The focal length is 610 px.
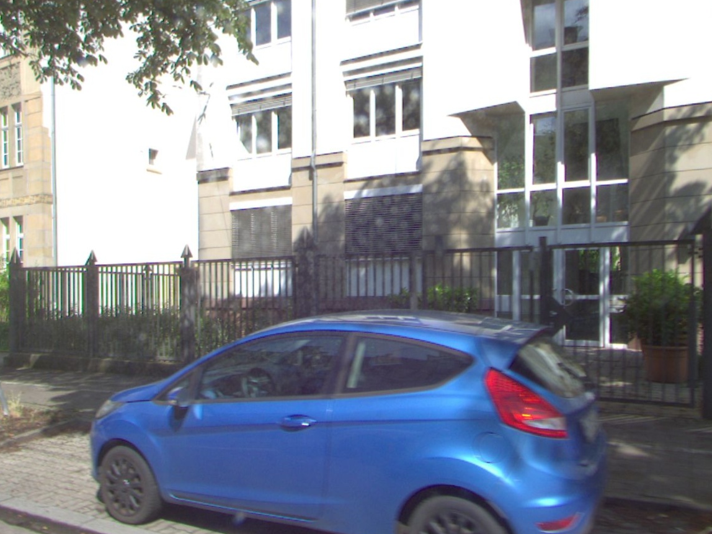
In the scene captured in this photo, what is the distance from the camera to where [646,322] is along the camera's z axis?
9.37 meters

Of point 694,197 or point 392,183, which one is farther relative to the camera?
point 392,183

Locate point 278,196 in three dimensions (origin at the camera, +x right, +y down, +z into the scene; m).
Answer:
(-2.15, -1.85, 16.77)

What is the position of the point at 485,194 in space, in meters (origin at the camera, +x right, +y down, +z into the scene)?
(3.04, -1.64, 14.58)

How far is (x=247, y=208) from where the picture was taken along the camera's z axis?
56.8 ft

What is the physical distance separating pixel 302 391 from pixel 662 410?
4764 mm

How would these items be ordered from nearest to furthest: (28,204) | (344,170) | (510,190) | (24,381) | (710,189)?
1. (24,381)
2. (710,189)
3. (510,190)
4. (344,170)
5. (28,204)

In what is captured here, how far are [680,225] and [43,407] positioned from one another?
11.7 m

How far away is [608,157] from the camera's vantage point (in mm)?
20276

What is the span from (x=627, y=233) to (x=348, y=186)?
6.62 meters

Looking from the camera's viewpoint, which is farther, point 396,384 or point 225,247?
point 225,247

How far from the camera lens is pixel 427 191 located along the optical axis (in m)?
14.8

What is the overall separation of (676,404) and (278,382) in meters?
4.90

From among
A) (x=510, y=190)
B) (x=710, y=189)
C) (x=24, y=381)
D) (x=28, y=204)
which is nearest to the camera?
(x=24, y=381)

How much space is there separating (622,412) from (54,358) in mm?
10372

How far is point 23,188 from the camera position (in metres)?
22.2

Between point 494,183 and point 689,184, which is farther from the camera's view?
point 494,183

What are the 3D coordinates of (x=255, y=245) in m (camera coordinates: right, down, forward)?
(-2.87, -0.58, 17.24)

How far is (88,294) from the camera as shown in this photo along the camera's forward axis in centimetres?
1180

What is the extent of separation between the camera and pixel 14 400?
7411 mm

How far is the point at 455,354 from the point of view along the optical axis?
3.39 metres

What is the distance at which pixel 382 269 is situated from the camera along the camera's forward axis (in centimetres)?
1545

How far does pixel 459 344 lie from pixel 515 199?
480 inches
